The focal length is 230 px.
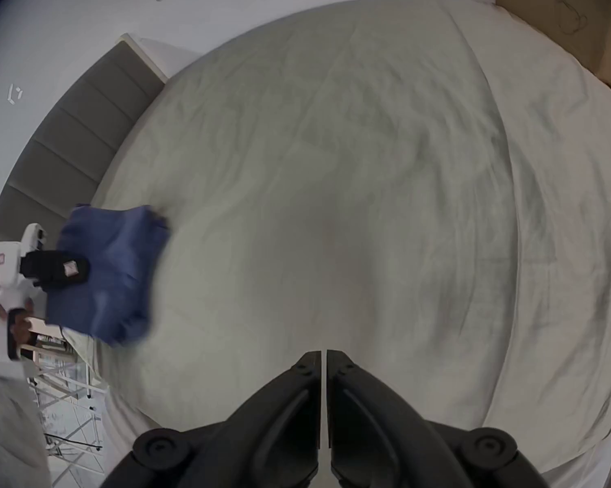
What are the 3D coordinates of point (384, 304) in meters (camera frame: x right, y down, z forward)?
(0.055, 0.042, 0.151)

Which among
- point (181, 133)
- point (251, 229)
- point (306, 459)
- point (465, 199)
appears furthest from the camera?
point (181, 133)

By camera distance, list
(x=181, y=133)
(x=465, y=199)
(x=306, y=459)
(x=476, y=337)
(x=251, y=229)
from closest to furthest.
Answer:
1. (x=306, y=459)
2. (x=476, y=337)
3. (x=465, y=199)
4. (x=251, y=229)
5. (x=181, y=133)

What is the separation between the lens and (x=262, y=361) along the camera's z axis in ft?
0.55

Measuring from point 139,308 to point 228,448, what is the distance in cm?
27.8

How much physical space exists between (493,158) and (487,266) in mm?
107

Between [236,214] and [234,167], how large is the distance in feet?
0.24

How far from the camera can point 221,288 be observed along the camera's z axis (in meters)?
0.21

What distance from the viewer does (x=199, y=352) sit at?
0.629 feet

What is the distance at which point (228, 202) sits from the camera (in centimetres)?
24.3

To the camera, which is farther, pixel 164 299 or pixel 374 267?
pixel 164 299

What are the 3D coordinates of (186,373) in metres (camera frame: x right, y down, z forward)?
(-0.123, 0.127, 0.189)

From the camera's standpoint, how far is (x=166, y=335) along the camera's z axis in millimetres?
214

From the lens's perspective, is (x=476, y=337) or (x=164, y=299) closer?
(x=476, y=337)

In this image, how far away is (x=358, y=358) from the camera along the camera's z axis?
0.473 feet

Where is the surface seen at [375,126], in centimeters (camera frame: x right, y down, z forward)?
(7.0, -12.1, 21.2)

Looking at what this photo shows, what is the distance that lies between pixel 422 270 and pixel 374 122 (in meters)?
0.16

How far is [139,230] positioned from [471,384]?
1.206 ft

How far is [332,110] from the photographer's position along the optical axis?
244 mm

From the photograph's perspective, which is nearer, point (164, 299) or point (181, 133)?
point (164, 299)

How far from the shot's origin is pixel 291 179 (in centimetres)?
22.2

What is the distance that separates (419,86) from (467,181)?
0.15 m

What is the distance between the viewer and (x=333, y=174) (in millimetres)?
206
